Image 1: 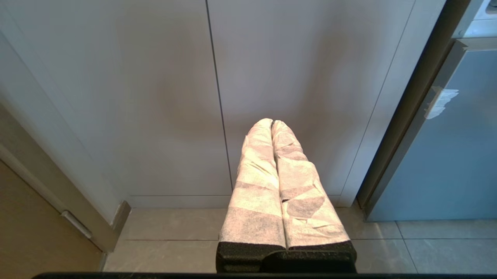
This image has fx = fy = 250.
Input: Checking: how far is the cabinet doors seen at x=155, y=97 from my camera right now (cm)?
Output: 72.3 cm
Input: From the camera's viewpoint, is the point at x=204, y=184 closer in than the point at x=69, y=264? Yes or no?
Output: no
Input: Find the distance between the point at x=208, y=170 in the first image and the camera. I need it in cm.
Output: 96.2 cm
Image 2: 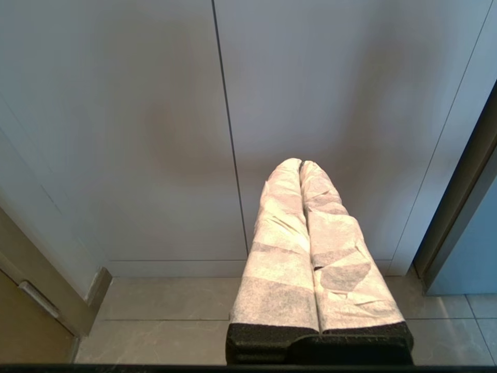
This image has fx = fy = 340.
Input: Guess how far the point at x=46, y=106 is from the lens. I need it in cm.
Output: 69.2 cm
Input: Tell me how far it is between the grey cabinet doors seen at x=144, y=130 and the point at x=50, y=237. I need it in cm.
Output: 38.8 cm
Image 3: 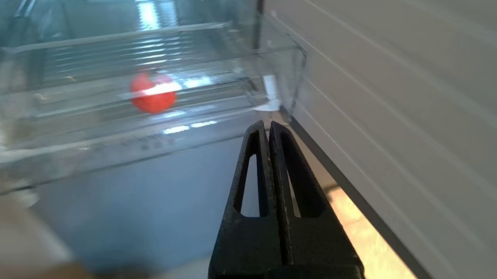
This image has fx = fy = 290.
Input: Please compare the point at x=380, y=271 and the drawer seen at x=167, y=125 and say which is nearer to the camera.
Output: the drawer seen at x=167, y=125
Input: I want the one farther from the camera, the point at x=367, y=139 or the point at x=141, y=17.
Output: the point at x=141, y=17
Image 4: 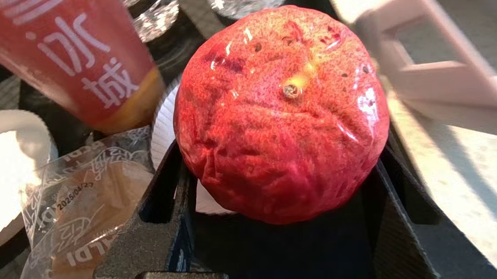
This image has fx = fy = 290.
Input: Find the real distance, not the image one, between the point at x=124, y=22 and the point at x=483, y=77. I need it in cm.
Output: 16.0 cm
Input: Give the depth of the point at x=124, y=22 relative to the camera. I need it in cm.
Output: 15.1 cm
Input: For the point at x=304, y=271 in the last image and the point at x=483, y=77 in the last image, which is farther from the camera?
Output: the point at x=304, y=271 in the last image
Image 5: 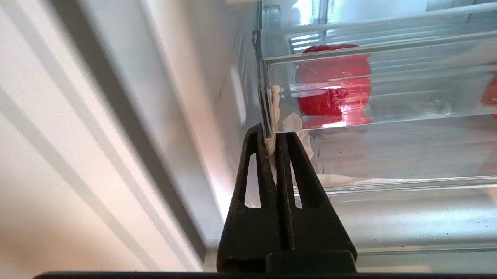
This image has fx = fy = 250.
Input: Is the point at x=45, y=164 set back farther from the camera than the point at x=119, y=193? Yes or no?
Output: no
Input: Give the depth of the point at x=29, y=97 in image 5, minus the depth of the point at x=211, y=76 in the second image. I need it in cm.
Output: -47.8 cm
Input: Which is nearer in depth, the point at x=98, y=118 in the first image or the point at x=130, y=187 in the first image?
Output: the point at x=98, y=118 in the first image
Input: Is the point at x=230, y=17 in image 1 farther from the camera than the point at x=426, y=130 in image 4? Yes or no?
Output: yes
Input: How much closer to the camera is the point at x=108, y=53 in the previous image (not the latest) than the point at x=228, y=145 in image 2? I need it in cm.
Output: 60.9 cm
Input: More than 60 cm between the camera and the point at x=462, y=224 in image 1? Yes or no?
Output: yes
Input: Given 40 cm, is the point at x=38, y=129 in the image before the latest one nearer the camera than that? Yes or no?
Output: yes
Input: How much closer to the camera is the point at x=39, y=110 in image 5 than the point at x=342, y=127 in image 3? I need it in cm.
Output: 23.9 cm
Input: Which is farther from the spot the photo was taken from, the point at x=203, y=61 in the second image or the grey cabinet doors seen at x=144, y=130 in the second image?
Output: the grey cabinet doors seen at x=144, y=130 in the second image
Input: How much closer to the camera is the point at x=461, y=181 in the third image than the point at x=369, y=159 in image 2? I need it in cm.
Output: 49.6 cm
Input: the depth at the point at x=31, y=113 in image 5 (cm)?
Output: 16.9 cm
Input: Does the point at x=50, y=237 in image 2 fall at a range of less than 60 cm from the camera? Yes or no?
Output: no
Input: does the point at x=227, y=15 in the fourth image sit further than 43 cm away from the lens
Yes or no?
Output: no
